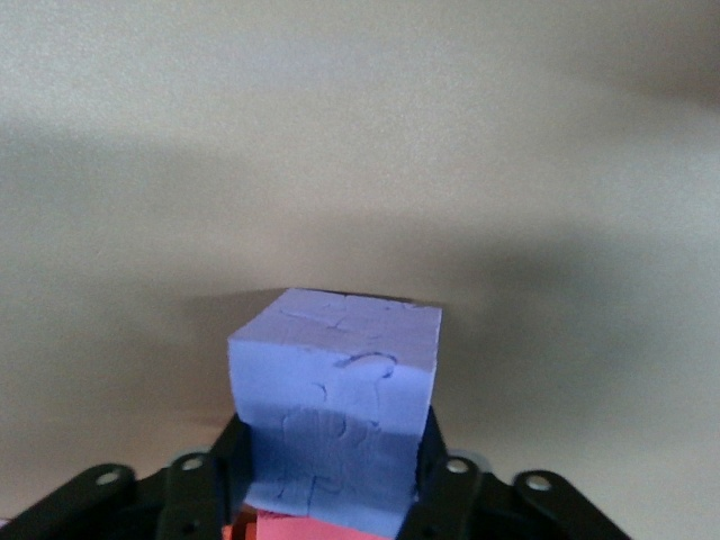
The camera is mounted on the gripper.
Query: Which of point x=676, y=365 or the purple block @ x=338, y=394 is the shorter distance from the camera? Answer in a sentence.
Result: The purple block @ x=338, y=394 is closer.
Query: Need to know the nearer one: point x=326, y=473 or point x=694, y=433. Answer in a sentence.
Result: Point x=326, y=473 is nearer the lens.
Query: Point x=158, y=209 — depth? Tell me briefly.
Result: 6.5 inches from the camera.
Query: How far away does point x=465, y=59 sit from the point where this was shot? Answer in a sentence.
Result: The camera is 6.6 inches from point x=465, y=59.
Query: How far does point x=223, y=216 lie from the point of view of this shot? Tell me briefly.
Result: Roughly 6.6 inches.
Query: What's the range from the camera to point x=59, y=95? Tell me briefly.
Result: Around 5.9 inches.
